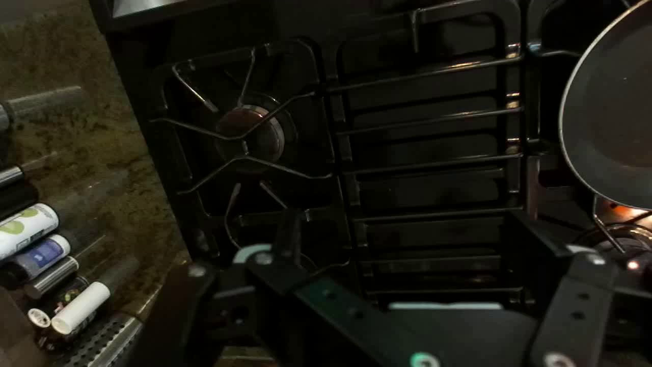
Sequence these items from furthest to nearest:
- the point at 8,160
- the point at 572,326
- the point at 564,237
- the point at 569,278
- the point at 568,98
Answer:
the point at 8,160
the point at 564,237
the point at 568,98
the point at 569,278
the point at 572,326

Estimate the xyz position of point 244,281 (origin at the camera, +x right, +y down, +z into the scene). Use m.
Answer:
(-0.025, 0.029, 0.112)

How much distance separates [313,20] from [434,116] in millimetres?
172

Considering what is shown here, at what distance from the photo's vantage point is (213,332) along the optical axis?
109 mm

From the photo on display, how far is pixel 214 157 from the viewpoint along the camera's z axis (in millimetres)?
516

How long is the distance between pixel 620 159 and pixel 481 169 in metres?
0.134

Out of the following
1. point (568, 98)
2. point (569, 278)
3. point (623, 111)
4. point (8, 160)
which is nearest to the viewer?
point (569, 278)

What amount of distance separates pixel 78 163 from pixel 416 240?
0.641m

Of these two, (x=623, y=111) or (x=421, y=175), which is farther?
(x=421, y=175)

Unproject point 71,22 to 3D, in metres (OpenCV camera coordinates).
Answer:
(-0.428, -0.270, 0.622)

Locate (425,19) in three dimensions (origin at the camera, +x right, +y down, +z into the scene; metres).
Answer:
(0.096, -0.165, 0.372)

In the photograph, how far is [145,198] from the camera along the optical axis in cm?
61.2

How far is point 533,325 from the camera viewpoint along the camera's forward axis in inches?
3.36

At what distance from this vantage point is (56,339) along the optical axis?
655 millimetres

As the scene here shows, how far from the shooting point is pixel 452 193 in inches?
18.37

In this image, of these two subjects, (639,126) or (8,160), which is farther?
(8,160)

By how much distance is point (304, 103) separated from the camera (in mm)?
450

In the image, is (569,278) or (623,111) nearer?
(569,278)

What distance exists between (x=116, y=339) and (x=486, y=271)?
65.3cm

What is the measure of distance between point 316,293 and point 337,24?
363 mm

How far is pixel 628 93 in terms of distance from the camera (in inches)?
14.24

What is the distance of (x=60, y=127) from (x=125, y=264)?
0.280 meters

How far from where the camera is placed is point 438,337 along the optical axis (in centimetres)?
8.5
